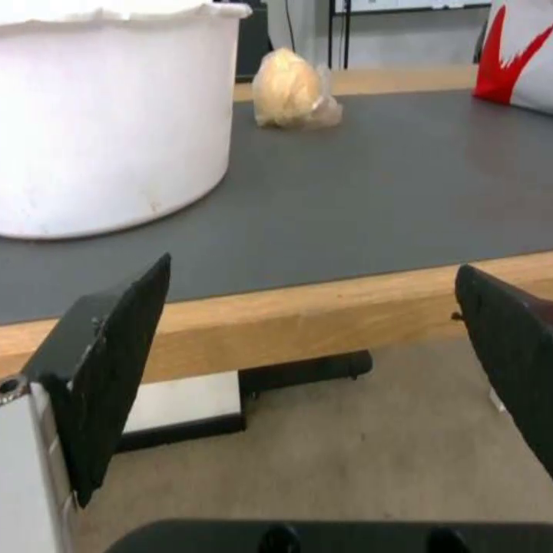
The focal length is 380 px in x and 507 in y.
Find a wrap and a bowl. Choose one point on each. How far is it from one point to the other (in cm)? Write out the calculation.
Wrap: pixel (292, 88), depth ≈ 38.8 cm
Bowl: pixel (68, 115), depth ≈ 19.9 cm
Difference across the image ≈ 14.9 cm
Depth difference = 38.8 − 19.9 = 18.9 cm
Total distance = √(difference across the image² + depth difference²) = √(14.9² + 18.9²) = 24.1 cm
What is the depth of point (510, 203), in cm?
27.4
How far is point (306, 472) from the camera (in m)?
1.044
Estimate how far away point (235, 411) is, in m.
1.127
